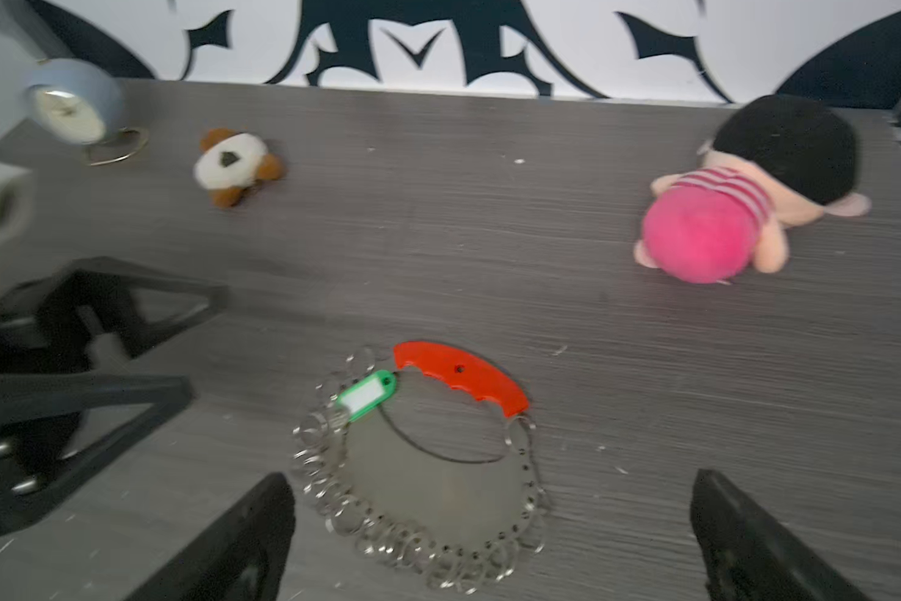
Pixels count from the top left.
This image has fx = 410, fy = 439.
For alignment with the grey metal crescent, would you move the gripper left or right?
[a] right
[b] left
[b]
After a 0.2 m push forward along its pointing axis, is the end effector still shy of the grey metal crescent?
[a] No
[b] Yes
[a]
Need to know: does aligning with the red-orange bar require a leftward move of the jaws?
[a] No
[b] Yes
[b]
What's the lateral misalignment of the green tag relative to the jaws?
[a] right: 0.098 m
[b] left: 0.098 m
[b]
